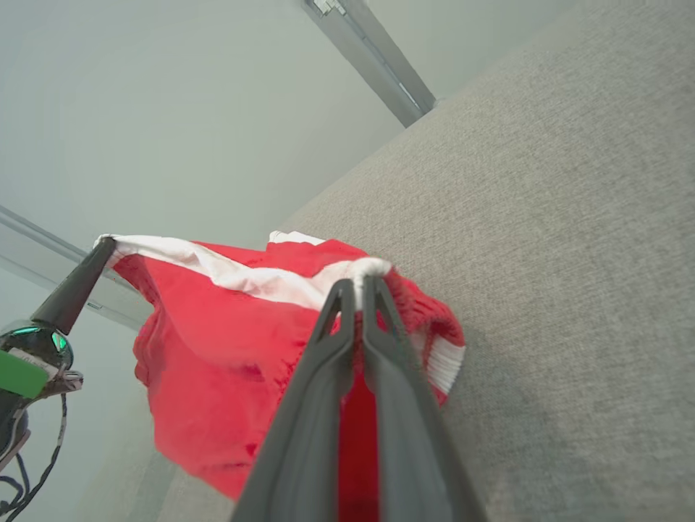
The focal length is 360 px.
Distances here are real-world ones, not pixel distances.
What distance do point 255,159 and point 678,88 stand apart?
26.30 inches

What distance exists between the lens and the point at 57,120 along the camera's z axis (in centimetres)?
69.0

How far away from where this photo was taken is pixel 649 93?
6.26 inches

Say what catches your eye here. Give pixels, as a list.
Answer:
- garment (216, 341)

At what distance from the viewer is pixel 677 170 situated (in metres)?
0.132

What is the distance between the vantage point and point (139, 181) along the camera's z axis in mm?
796

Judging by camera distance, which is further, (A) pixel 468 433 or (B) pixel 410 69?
(B) pixel 410 69

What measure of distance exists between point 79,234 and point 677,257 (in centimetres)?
120.7

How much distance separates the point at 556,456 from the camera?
0.114 meters

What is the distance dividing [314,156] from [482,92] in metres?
0.463

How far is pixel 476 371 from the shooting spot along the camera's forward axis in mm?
147

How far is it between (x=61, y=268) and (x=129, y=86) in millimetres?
676

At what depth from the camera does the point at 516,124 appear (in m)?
0.215

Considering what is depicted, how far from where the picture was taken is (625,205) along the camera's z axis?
0.139 metres

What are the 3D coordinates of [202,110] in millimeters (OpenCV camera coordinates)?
(-268, -277, 649)

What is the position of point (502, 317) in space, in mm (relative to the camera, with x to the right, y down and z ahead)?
(66, 24, 151)

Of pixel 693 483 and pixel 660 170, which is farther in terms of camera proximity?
pixel 660 170

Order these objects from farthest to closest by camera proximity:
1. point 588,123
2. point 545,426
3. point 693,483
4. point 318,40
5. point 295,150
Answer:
point 295,150, point 318,40, point 588,123, point 545,426, point 693,483
